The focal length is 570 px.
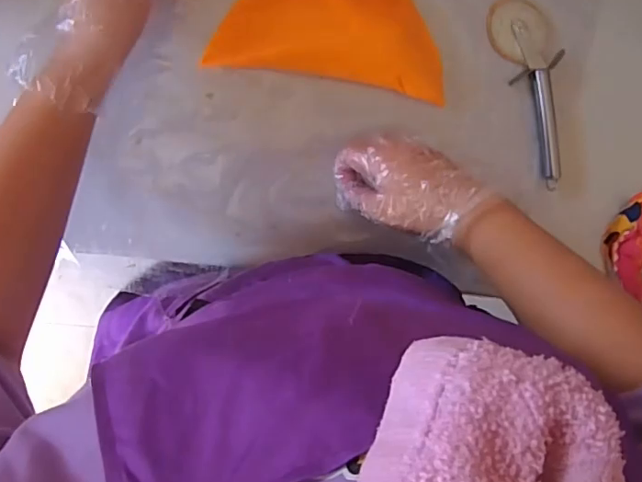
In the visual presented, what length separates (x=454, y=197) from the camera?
40.9cm

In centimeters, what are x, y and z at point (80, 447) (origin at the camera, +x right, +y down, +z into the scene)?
(-9.7, 8.1, 20.1)

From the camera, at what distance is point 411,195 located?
1.374 feet

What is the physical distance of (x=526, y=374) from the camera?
0.12 m

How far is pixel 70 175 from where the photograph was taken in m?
0.34

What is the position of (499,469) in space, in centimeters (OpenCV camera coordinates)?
(3.9, 4.7, 10.9)

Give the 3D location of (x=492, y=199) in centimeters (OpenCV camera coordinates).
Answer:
(12.3, -3.2, 39.5)

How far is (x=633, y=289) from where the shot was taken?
54.7 cm

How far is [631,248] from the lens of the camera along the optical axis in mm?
542

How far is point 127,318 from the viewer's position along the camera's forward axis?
46.7cm

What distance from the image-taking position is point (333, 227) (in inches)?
19.80

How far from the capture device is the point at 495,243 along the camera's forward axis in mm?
391
